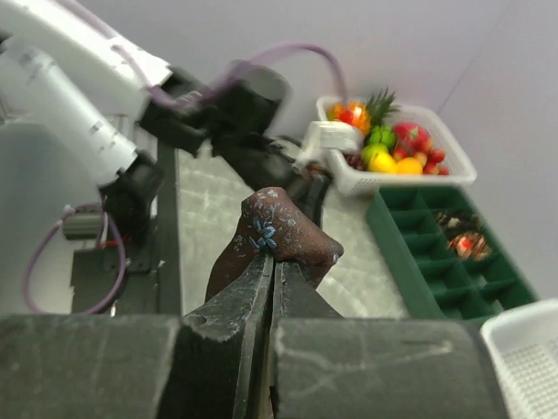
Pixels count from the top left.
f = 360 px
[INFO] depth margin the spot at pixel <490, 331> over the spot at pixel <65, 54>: 166 millimeters
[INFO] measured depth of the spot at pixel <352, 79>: 843 millimeters
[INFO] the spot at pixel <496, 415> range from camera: 28 millimeters
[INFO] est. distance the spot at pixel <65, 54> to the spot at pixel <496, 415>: 466 millimeters
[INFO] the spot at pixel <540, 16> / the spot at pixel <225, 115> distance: 721 millimeters
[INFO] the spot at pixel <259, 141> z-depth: 410 millimeters
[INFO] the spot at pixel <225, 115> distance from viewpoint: 400 millimeters
